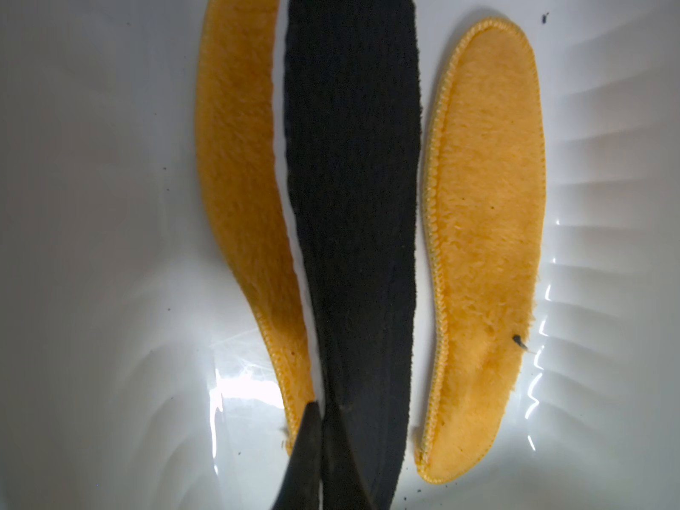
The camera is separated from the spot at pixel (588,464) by 0.182 metres.
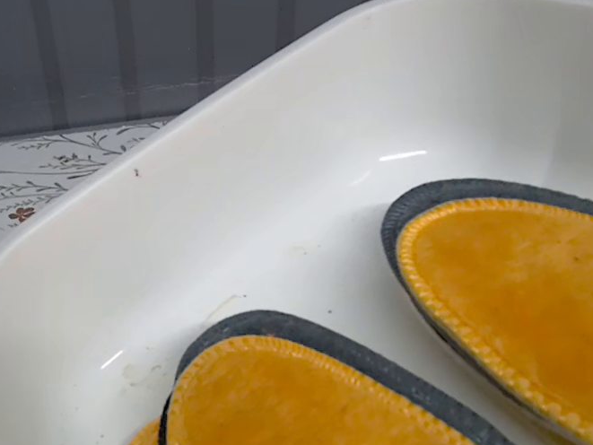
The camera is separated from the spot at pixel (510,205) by 0.243 metres.
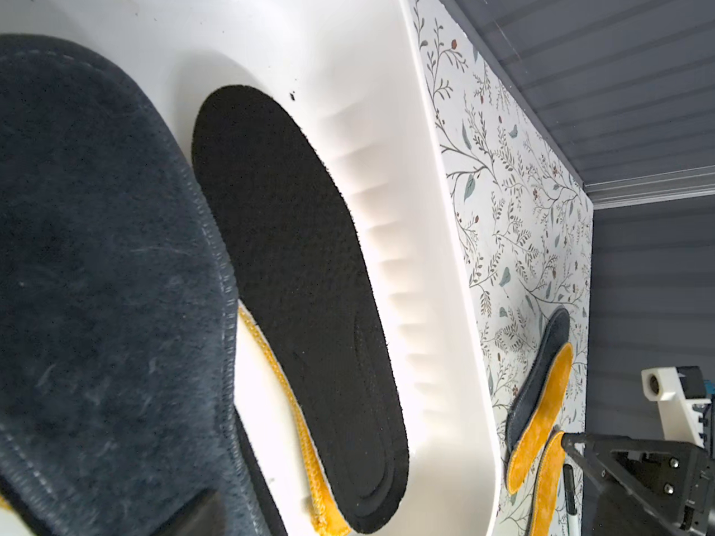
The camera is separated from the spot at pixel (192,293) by 0.154 metres.
